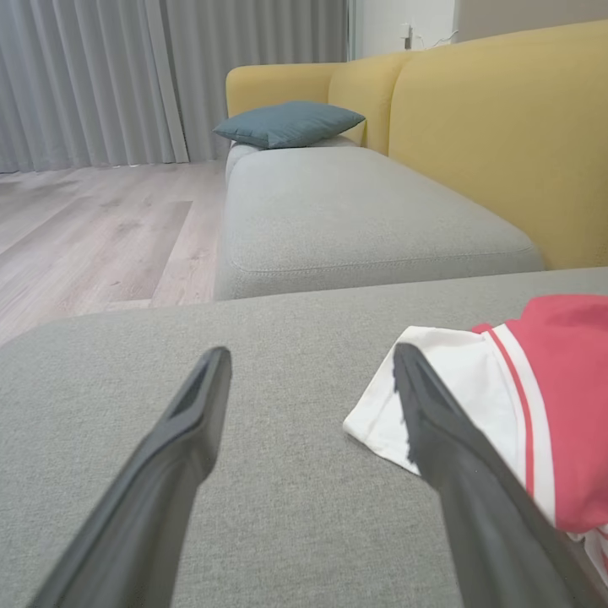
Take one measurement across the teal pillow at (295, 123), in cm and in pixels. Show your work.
Real size: about 63.3 cm
Opposite edges: (217, 133), (362, 115)
Size in the image = sqrt((362 - 217)^2 + (133 - 115)^2) = 146 px
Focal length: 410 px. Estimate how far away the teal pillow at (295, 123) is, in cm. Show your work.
Depth = focal length * real size / size in the image = 410 * 63.3 / 146 = 177.8 cm
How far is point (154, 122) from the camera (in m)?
3.364
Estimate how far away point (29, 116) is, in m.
3.223
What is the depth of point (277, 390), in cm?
31.9
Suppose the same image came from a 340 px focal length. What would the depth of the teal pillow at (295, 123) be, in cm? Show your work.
Depth = focal length * real size / size in the image = 340 * 63.3 / 146 = 147.4 cm
